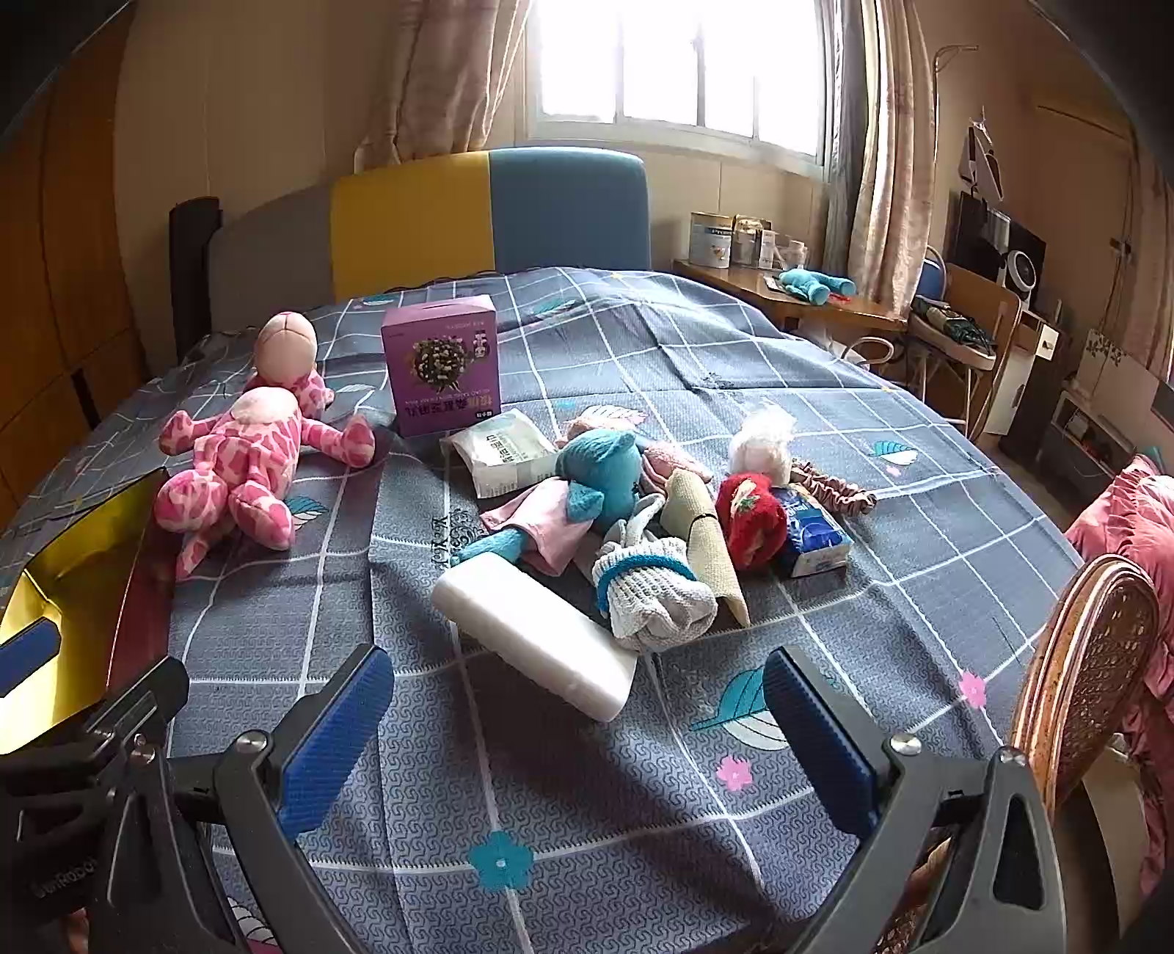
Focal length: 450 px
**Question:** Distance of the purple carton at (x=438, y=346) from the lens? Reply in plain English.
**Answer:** From the lens, the purple carton at (x=438, y=346) is about 36.1 centimetres away.

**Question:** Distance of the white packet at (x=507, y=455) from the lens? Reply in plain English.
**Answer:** From the lens, the white packet at (x=507, y=455) is about 36.0 centimetres away.

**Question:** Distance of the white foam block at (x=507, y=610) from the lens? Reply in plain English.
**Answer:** From the lens, the white foam block at (x=507, y=610) is about 19.0 centimetres away.

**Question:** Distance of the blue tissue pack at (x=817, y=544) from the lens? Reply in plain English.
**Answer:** From the lens, the blue tissue pack at (x=817, y=544) is about 26.6 centimetres away.

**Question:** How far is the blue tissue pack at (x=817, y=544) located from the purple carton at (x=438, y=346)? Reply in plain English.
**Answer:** Taking depth into account, the blue tissue pack at (x=817, y=544) and the purple carton at (x=438, y=346) are 33.7 centimetres apart.

